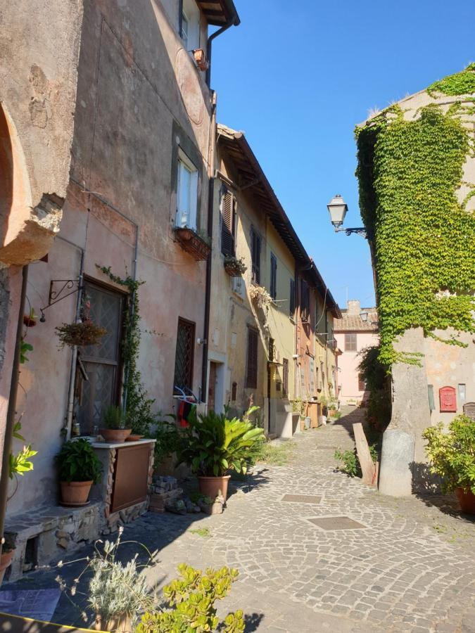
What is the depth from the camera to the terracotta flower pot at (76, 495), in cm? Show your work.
Opposite edges: (59, 488), (91, 488)
Actual size across the view: about 33.3 cm
Apparent size = 91 - 59 = 32 px
Focal length: about 490 px
Depth = focal length * actual size / apparent size = 490 * 33.3 / 32 = 509.9 cm
